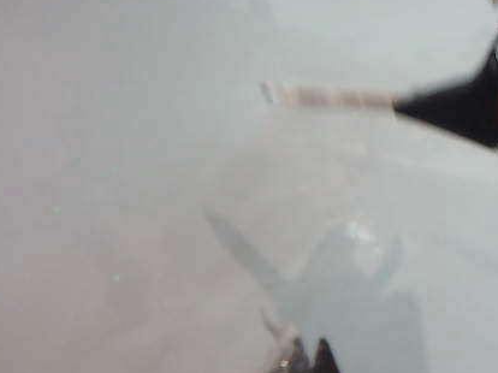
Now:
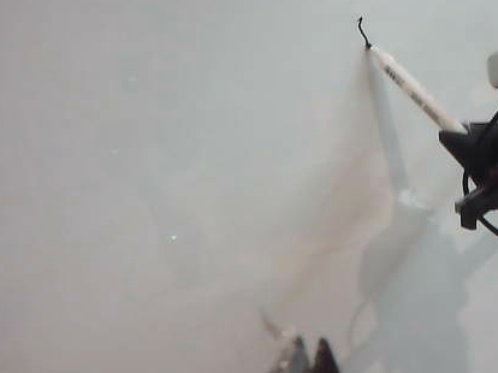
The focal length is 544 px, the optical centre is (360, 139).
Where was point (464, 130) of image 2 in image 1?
moved
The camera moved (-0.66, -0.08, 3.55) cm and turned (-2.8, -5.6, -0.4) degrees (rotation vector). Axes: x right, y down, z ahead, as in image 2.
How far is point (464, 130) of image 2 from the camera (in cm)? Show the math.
Same point in image 1: it moved, so can't triangulate
Depth: about 45.6 cm
